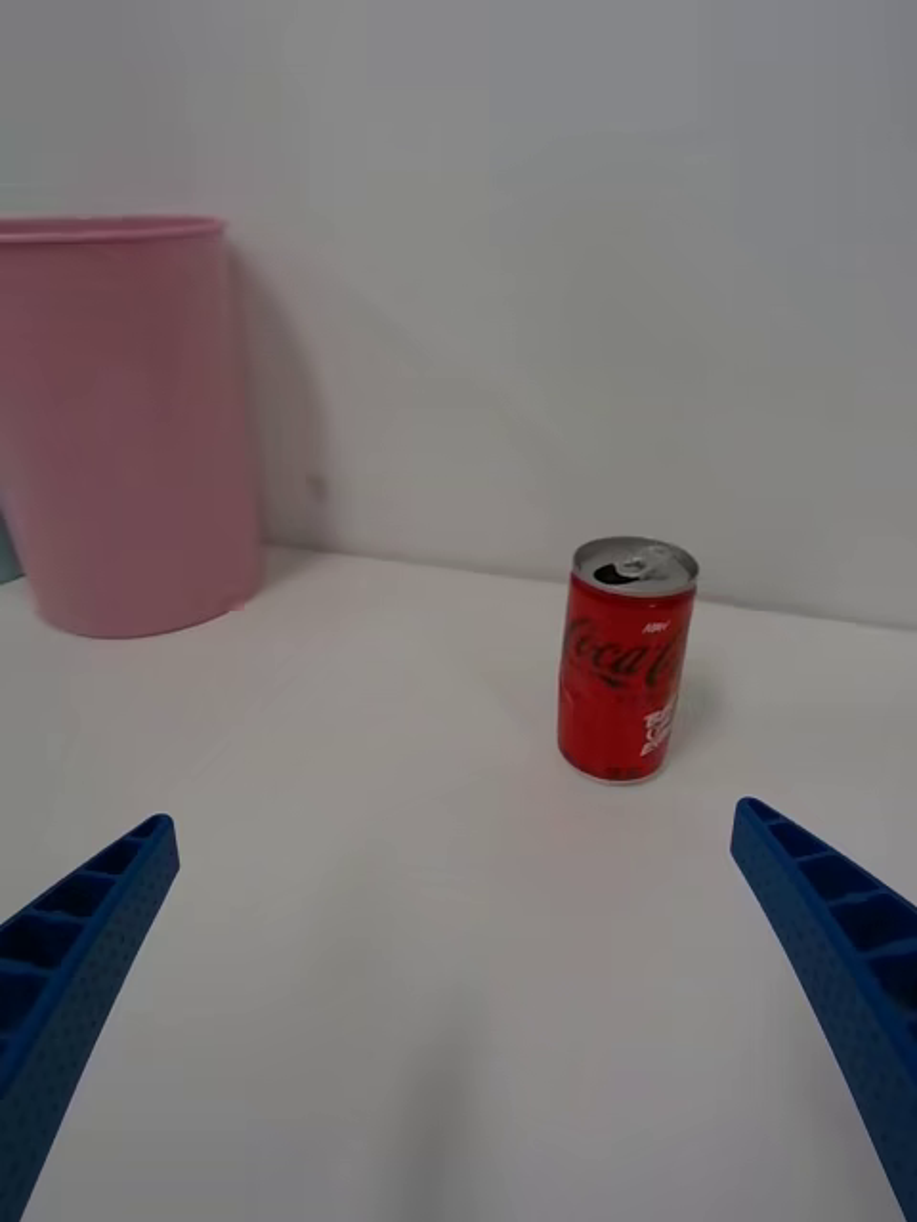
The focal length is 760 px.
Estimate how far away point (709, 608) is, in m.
0.478
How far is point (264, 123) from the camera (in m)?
0.424
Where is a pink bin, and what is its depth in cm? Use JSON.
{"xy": [125, 430], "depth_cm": 39.8}
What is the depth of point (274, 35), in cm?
40.2
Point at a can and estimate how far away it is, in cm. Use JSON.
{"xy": [627, 661], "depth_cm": 30.4}
